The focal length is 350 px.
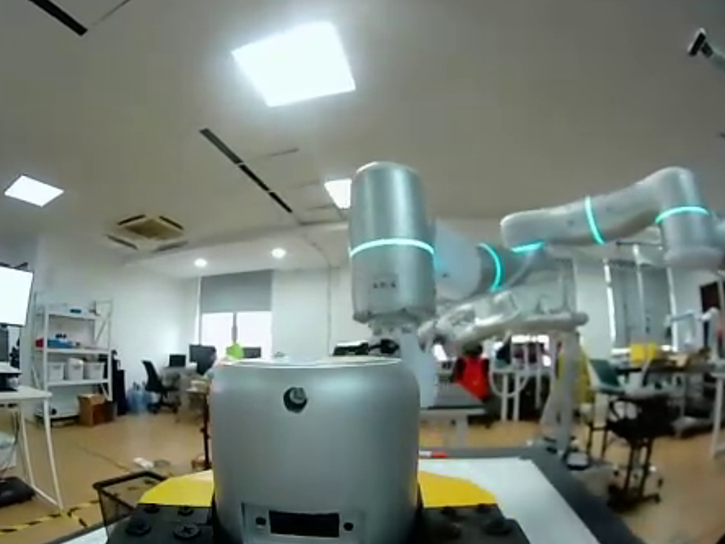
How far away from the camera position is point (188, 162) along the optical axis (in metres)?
2.642

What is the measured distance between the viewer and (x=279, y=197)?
3.569 metres

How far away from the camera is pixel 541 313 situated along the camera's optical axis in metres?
1.828

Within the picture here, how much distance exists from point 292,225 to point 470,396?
3.194 m

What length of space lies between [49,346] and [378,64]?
450.7 cm

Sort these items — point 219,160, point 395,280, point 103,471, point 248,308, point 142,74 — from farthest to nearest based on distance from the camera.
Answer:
point 248,308 → point 219,160 → point 103,471 → point 142,74 → point 395,280

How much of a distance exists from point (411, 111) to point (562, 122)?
1.216 meters

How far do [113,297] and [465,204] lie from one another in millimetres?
5151

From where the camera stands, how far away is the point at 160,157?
2472 millimetres

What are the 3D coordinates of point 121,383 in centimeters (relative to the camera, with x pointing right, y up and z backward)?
(-354.5, -154.1, -398.8)

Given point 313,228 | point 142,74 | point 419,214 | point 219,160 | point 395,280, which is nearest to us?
point 395,280

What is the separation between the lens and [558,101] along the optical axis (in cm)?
199.0

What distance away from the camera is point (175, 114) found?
202.9 cm

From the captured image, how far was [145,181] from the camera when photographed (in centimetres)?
278.3

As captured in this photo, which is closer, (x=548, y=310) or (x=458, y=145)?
(x=548, y=310)

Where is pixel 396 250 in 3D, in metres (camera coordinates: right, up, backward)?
(0.036, 0.024, -0.365)

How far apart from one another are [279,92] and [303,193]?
162.0cm

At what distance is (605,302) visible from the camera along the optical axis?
16.109ft

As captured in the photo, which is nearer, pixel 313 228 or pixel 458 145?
pixel 458 145

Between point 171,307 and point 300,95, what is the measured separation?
5000 mm

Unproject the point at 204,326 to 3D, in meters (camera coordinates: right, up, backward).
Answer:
(-2.768, -0.908, -5.561)

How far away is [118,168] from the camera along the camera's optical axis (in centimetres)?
245.6

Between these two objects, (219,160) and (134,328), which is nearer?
(219,160)
